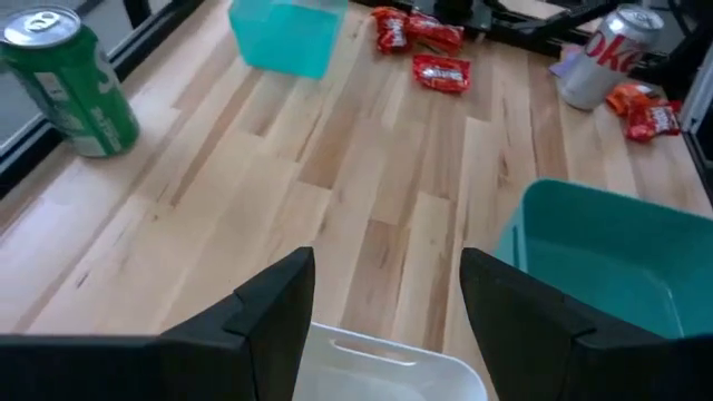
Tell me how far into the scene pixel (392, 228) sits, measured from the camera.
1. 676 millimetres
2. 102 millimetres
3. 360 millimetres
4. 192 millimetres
3
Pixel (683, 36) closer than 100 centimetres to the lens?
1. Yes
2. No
1
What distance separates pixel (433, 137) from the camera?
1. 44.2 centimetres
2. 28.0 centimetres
1
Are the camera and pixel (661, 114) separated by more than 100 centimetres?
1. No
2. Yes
1
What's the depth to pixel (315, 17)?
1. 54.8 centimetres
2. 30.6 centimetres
1
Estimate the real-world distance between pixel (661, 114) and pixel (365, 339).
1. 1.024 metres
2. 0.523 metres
2
